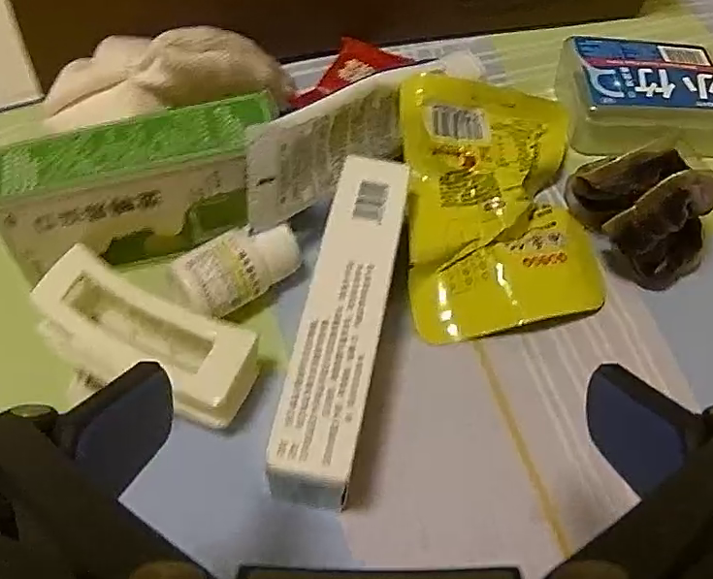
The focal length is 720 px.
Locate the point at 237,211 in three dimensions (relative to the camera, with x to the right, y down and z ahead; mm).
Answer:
(-47, -30, 280)

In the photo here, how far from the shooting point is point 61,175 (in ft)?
0.80

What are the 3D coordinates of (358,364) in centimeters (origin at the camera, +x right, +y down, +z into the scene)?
(0.1, 2.4, 23.1)

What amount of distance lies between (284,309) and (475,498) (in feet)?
0.34

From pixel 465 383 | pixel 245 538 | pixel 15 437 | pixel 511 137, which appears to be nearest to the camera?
pixel 15 437

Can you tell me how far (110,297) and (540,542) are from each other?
0.582 feet

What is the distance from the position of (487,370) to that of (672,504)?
0.654ft

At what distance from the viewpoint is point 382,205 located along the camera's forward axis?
0.863 ft

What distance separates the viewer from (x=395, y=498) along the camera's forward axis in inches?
9.73

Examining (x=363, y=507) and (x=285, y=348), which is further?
(x=285, y=348)

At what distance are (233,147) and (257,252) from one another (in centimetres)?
4.0

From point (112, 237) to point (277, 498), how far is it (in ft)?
0.38

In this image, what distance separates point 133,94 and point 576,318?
7.87 inches

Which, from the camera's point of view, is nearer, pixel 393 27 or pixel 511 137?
pixel 511 137

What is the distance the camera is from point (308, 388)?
22.6cm

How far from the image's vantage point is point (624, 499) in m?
0.25

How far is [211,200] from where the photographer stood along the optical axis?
0.882ft

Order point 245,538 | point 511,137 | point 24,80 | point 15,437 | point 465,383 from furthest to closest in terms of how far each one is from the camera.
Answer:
point 24,80 > point 511,137 > point 465,383 > point 245,538 > point 15,437

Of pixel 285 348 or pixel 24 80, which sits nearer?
pixel 285 348

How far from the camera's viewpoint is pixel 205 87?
10.80 inches

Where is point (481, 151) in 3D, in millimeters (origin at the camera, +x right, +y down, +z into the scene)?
(52, -57, 294)

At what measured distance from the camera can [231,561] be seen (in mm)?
234

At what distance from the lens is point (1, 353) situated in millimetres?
269
